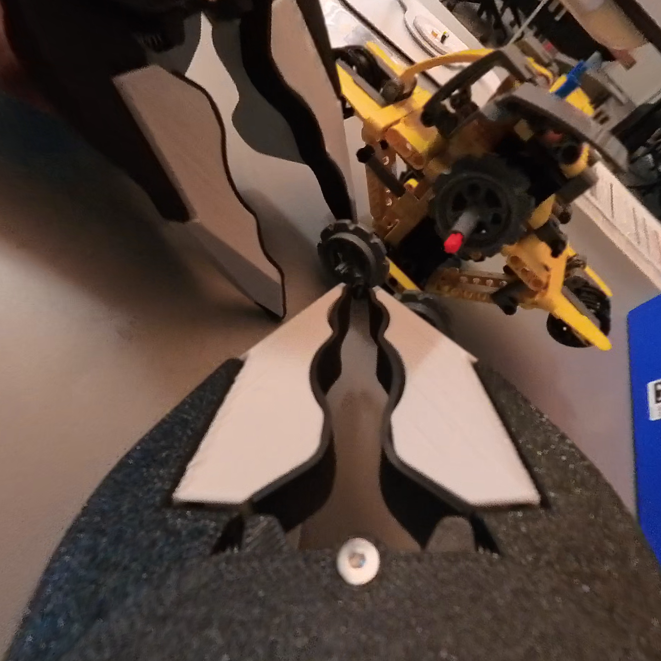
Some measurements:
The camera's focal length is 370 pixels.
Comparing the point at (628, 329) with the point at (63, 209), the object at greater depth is the point at (628, 329).
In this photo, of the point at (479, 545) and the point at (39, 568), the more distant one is the point at (39, 568).
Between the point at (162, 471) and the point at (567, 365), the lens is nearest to the point at (162, 471).
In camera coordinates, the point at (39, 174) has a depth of 6.4 inches.
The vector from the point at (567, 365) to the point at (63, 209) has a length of 12.9 inches.
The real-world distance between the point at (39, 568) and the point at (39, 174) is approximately 5.6 inches.
